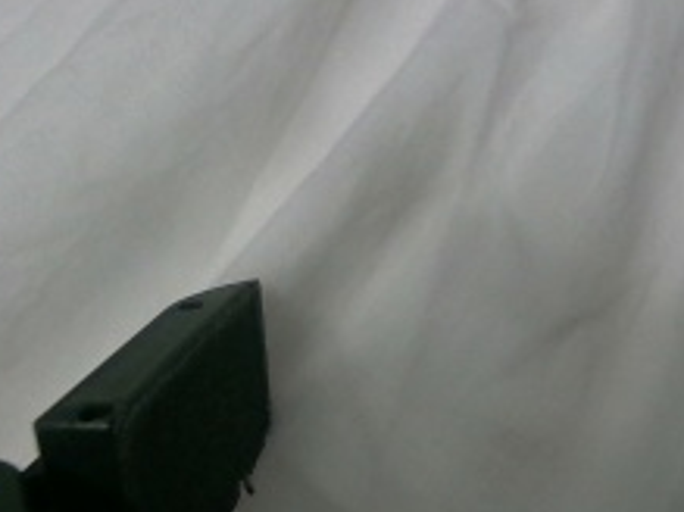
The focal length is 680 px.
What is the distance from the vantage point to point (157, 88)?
0.544ft

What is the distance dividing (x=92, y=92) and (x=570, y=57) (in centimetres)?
11.0

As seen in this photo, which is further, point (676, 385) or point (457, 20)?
point (457, 20)

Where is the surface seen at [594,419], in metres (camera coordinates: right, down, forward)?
(0.047, 0.031, 0.120)

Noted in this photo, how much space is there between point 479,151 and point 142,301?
0.08 metres

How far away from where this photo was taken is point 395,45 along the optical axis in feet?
0.54

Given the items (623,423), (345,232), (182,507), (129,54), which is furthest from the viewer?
(129,54)

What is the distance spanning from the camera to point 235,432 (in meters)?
0.10

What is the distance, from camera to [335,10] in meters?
0.17

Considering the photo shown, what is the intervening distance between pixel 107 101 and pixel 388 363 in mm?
89

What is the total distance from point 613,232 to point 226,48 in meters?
0.10

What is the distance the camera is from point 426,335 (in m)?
0.13

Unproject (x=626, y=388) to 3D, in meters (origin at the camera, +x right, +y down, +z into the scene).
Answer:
(0.054, 0.025, 0.121)

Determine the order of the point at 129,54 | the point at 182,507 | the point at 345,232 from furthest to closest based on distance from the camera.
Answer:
the point at 129,54, the point at 345,232, the point at 182,507

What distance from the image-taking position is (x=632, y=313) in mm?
127

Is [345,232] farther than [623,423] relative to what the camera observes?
Yes

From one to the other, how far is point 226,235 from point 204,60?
44 mm

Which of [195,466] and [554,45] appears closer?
[195,466]

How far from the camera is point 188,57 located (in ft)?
0.55

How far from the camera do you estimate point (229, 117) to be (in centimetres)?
16.2

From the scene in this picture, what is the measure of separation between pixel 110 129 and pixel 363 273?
6.6cm

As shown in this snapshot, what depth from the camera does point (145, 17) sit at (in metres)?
0.18

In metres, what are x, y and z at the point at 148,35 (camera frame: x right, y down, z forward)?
(-0.044, -0.052, 0.174)
